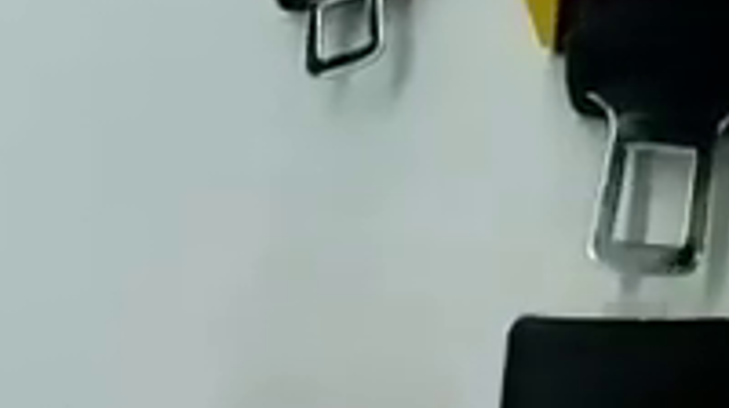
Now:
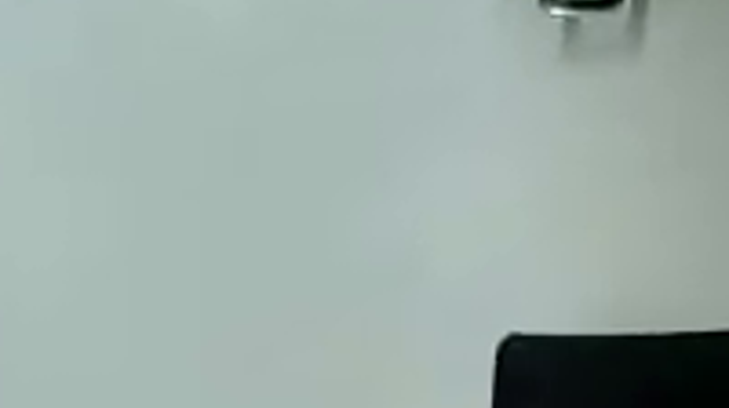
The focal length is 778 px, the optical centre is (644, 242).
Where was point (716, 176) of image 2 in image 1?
[380, 247]
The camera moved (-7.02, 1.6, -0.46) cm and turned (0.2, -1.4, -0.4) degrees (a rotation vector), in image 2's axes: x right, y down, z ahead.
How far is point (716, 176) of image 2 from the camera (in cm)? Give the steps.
Match in image 1: (380, 247)
Lens distortion: too large to triangulate
Depth by eye: about 17.1 cm
